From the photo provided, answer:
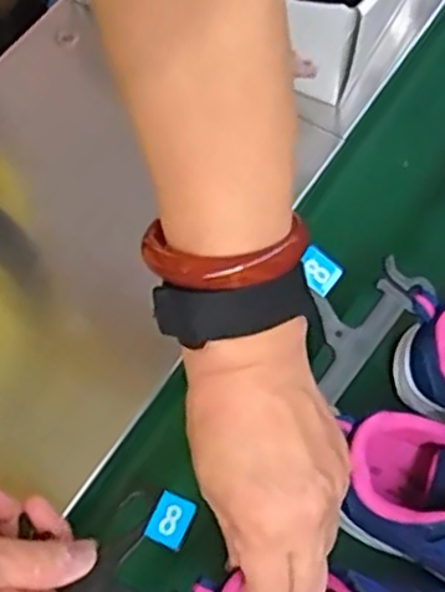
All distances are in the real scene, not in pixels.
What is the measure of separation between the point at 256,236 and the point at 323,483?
0.108 meters

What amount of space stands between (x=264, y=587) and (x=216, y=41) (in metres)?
0.222

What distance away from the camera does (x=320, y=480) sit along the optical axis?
334 mm

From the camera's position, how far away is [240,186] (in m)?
0.311

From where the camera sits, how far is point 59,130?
1.984ft

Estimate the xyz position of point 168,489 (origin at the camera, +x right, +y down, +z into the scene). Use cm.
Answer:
(-2.6, 9.3, 38.3)

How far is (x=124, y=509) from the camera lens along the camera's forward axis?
0.382m

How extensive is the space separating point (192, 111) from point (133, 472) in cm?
18.3

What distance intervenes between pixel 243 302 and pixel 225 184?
0.048 metres

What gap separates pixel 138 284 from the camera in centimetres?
62.6

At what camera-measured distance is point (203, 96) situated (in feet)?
0.959

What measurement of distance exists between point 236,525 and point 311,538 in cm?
3.1

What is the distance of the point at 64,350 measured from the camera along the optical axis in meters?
0.591

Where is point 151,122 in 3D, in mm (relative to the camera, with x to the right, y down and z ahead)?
(-27, -67, 306)

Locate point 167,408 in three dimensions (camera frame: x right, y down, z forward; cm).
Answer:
(-2.7, 5.6, 39.4)

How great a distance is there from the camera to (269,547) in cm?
32.6

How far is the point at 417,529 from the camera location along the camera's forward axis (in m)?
0.383

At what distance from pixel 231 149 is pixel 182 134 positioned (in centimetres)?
2.0
